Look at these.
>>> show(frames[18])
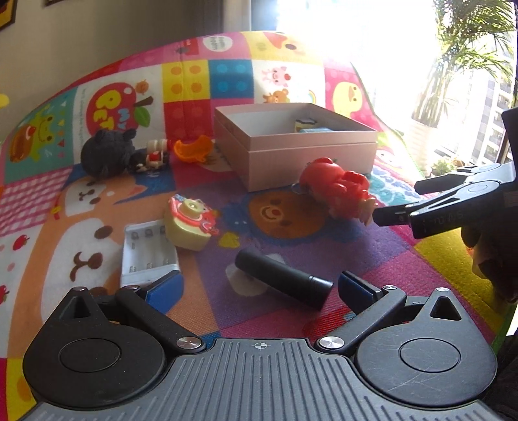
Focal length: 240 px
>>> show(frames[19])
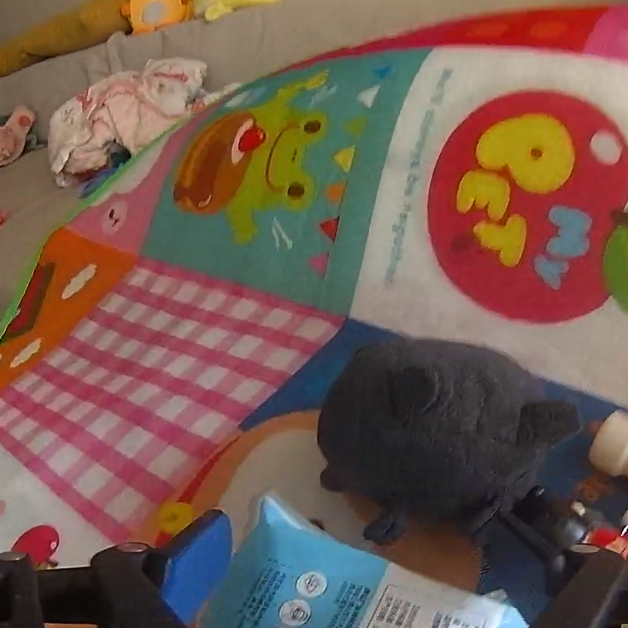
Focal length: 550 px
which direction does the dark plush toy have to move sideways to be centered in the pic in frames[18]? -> right
